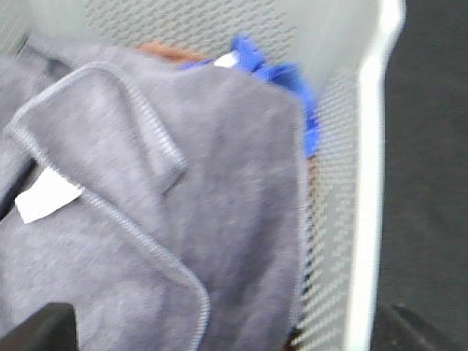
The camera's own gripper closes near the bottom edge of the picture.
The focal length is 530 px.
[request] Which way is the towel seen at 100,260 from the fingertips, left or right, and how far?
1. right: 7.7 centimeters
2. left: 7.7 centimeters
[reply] 2.
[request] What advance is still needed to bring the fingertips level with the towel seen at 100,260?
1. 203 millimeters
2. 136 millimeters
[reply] 1.
